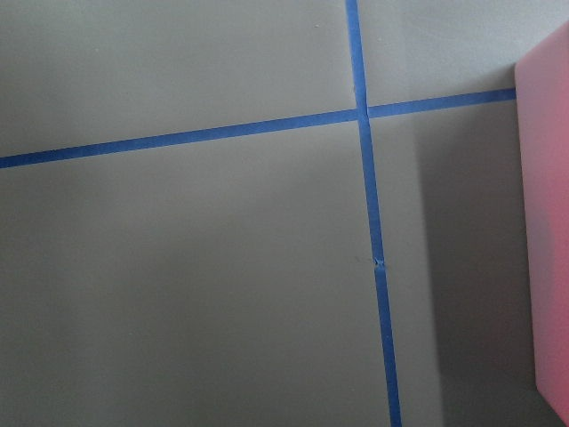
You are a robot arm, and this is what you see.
Is the point at pixel x=547, y=223 less than 0.7 meters away from where the picture was taken? Yes
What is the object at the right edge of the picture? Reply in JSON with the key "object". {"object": "pink object with smooth flat sides, only partly in view"}
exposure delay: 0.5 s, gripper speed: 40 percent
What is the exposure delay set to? The exposure delay is set to 0.5 s.
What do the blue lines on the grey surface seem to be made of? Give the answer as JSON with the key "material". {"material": "adhesive tape"}
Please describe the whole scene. A plain grey surface fills most of the view, with two blue lines crossing on it. A smooth pink object is partly visible along the right side, and it casts a shadow on the surface beside it.
